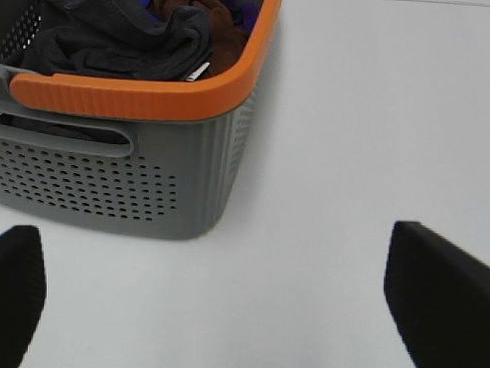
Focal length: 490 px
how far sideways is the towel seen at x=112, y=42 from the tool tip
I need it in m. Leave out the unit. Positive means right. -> -0.090
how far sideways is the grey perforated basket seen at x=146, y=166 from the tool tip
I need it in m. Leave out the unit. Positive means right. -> -0.045
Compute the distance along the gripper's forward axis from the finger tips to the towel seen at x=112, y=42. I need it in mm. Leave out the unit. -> 356
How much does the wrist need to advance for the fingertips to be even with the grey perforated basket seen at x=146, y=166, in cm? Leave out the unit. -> 21.4
